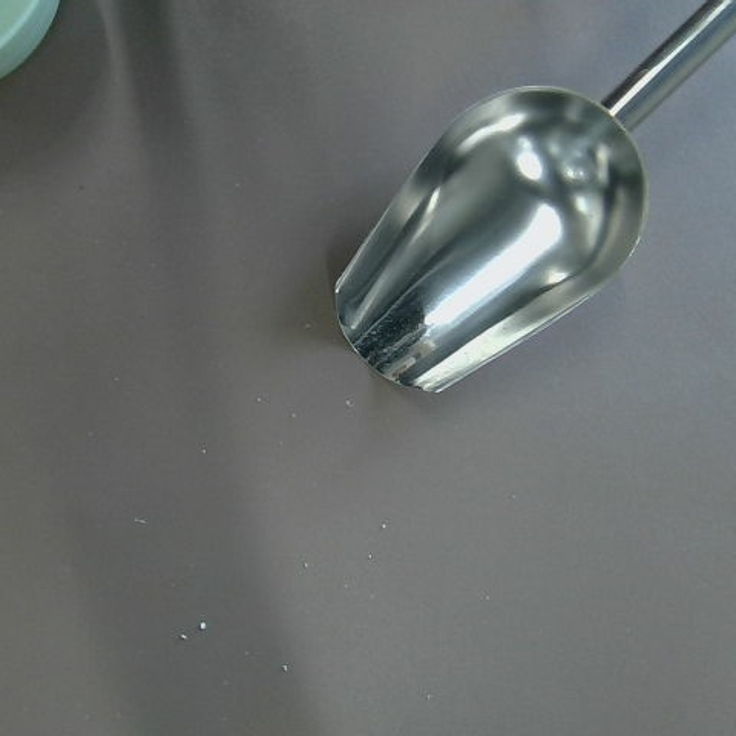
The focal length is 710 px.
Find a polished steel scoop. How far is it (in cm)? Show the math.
Position in the image: (494, 230)
Opposite edges: (474, 106), (637, 240)
Span in the image = √((637 - 474)² + (240 - 106)²) = 211 px
Real span ≈ 9.4 cm
Distance = focal length × real span / span in the image = 710 × 9.4 / 211 = 31.6 cm
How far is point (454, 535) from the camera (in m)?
0.346
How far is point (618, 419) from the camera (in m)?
0.343
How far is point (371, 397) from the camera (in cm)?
34.8
